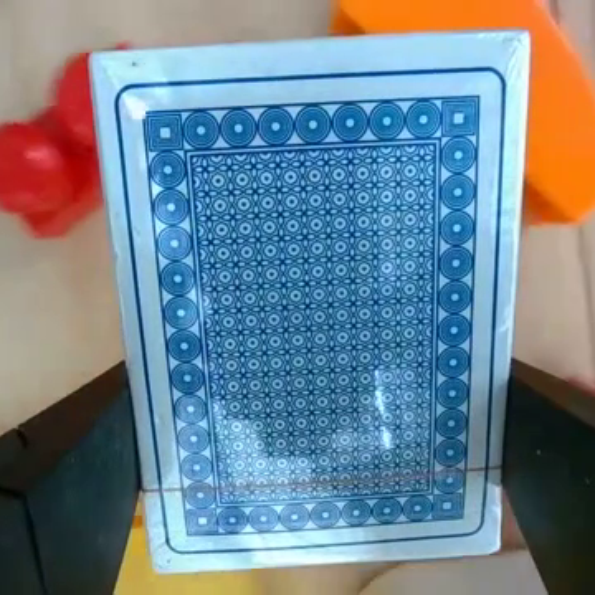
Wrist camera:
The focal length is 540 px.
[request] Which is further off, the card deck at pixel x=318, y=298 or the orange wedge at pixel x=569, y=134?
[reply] the orange wedge
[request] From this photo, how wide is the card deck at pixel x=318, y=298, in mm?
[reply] 64 mm
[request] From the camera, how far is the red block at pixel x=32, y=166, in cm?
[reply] 15.3 cm
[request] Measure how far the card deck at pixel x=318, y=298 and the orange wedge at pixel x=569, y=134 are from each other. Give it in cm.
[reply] 10.7 cm
